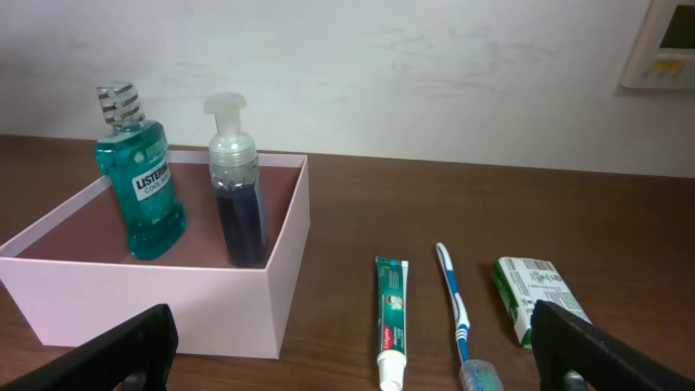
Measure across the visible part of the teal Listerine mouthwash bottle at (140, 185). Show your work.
Actual size ≈ 17.5 cm
Opposite edges: (115, 84), (158, 256)
Size in the image = √((158 − 115)² + (256 − 84)²) = 177 px
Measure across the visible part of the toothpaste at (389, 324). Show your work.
Actual size ≈ 2.2 cm
Opposite edges: (378, 324), (405, 324)
Size in the image = 405 − 378 = 27 px
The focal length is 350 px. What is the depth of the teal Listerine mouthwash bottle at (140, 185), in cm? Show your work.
Depth = focal length × actual size / size in the image = 350 × 17.5 / 177 = 34.6 cm
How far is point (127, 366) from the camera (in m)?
0.08
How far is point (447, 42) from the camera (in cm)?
52.7
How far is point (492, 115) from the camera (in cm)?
57.2
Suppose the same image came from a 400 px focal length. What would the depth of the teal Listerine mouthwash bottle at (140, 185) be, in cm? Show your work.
Depth = focal length × actual size / size in the image = 400 × 17.5 / 177 = 39.5 cm
